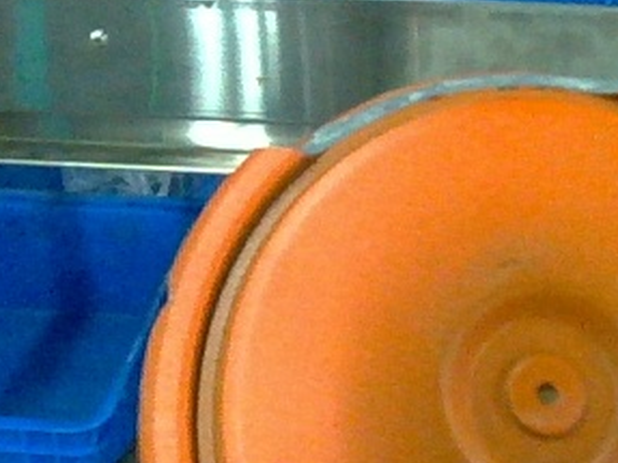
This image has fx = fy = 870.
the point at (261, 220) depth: 0.079 metres
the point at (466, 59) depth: 0.422 metres
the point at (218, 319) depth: 0.078 metres
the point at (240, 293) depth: 0.078 metres
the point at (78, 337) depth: 1.111 metres
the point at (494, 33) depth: 0.414 metres
